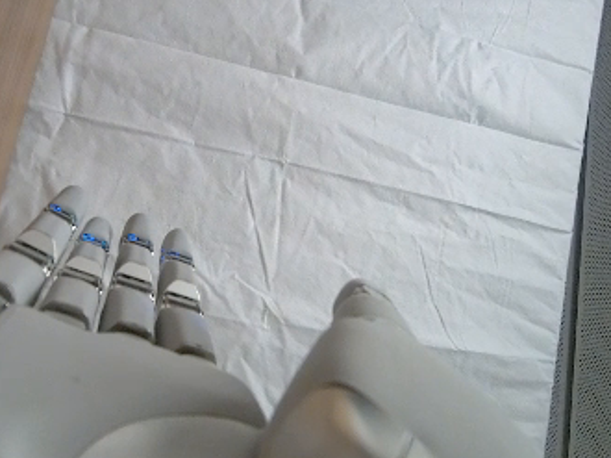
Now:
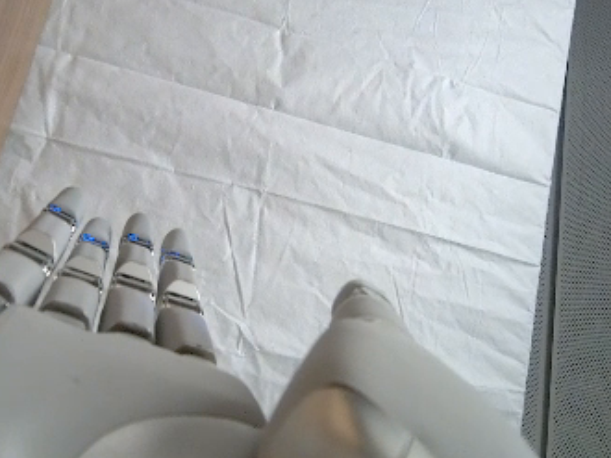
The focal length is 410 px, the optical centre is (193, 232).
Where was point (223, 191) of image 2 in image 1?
[244, 163]
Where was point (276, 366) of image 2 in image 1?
[302, 338]
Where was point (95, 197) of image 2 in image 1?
[116, 172]
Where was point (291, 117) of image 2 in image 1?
[313, 85]
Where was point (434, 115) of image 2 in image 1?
[461, 79]
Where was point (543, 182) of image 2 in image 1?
[576, 146]
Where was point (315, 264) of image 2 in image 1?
[340, 235]
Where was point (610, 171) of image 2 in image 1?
out of view
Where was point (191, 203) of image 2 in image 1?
[212, 176]
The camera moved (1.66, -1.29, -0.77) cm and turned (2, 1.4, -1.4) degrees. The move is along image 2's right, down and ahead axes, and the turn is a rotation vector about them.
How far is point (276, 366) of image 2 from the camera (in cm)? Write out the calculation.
Match in image 1: (302, 338)
Lens distortion: small, but non-square pixels can throw off triangulation
Estimated depth: about 54.6 cm
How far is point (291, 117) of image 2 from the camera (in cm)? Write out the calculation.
Match in image 1: (313, 85)
Lens distortion: small, but non-square pixels can throw off triangulation
Estimated depth: about 59.9 cm
